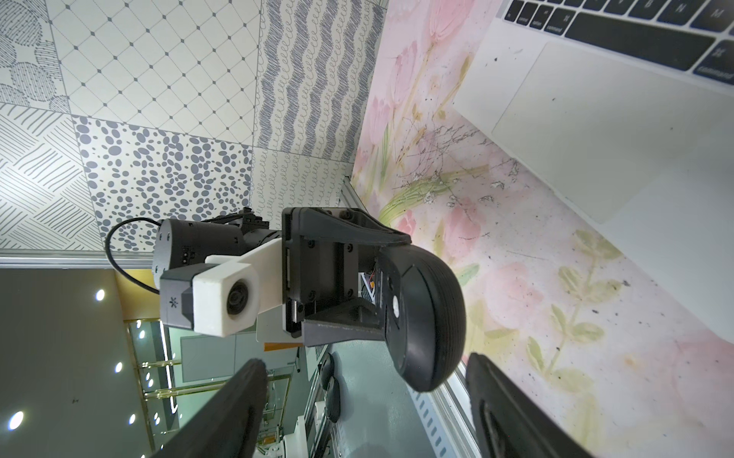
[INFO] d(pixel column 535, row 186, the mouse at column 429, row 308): 7.9 inches
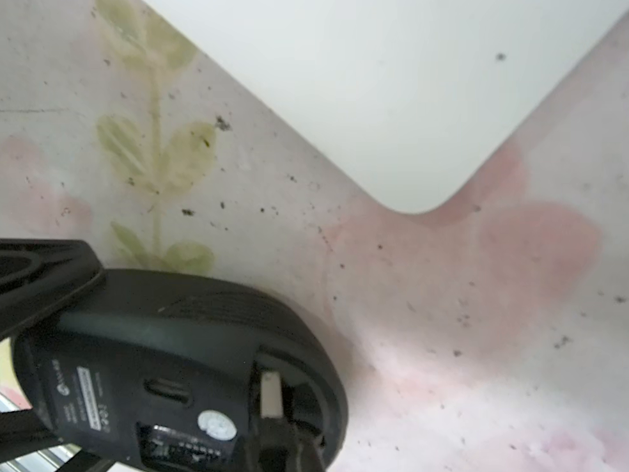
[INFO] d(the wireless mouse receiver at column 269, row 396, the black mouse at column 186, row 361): 0.8 inches
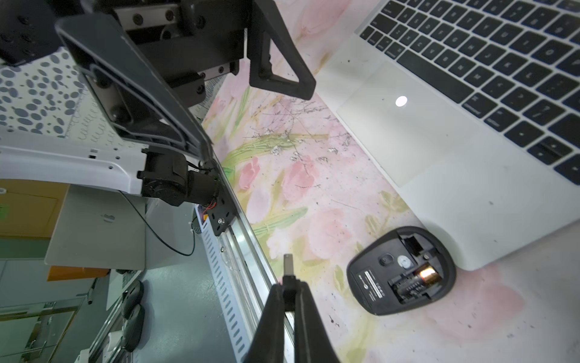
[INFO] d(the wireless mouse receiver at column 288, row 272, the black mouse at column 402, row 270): 5.4 inches
